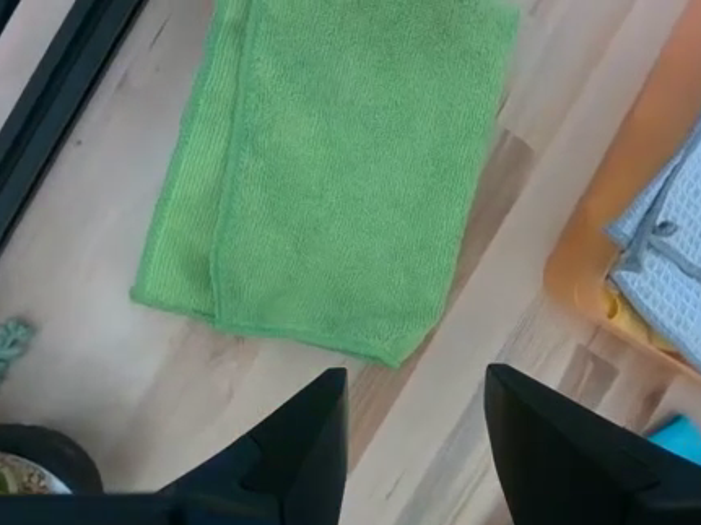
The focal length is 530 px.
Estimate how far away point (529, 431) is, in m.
0.08
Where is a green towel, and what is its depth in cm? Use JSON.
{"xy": [337, 124], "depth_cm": 27.5}
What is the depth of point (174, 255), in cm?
26.8
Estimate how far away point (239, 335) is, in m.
0.28
